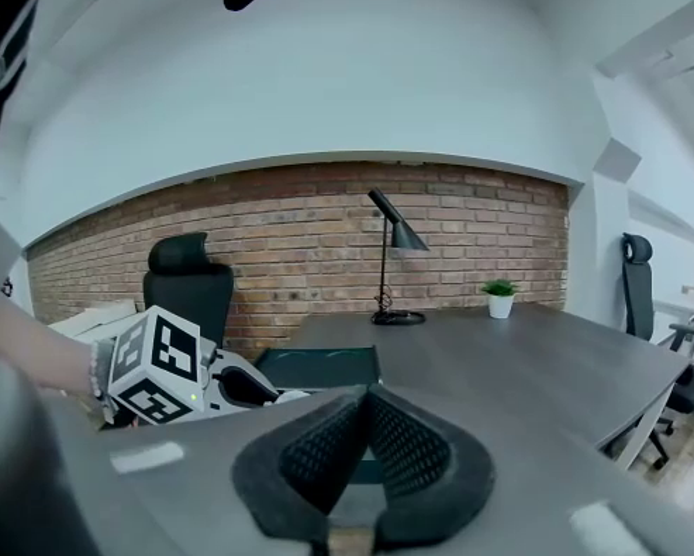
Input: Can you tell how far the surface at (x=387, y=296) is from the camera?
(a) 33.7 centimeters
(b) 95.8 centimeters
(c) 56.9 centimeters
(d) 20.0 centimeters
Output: (b)
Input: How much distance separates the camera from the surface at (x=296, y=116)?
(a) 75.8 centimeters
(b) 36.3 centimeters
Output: (a)
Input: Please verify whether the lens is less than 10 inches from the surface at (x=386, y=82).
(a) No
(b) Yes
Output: (a)
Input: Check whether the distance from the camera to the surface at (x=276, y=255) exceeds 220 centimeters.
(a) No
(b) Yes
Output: (a)
